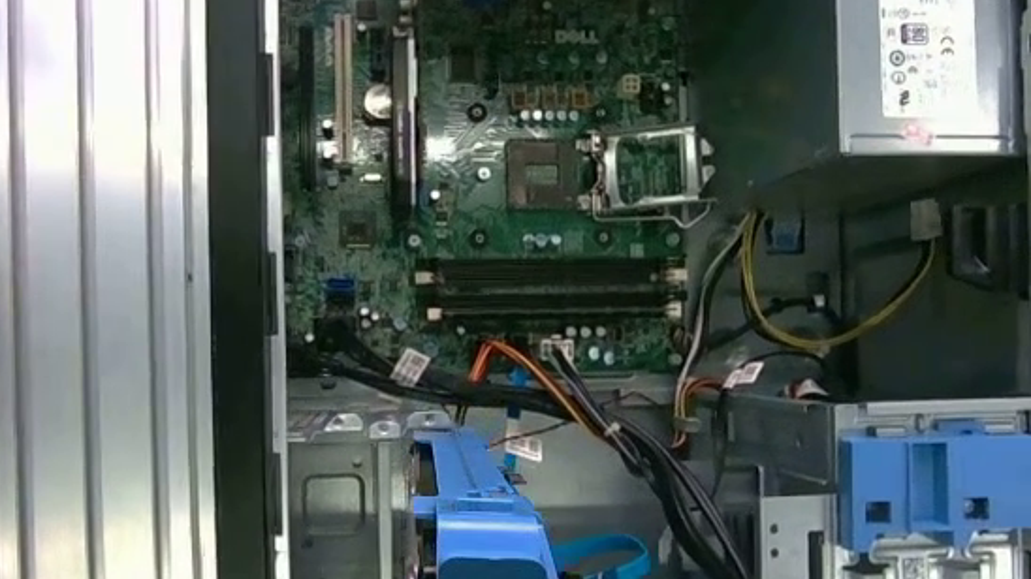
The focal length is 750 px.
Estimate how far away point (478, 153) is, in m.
0.44
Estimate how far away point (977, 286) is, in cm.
32.1
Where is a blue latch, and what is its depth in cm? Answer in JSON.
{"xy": [949, 482], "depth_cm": 30.0}
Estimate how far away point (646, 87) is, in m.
0.44
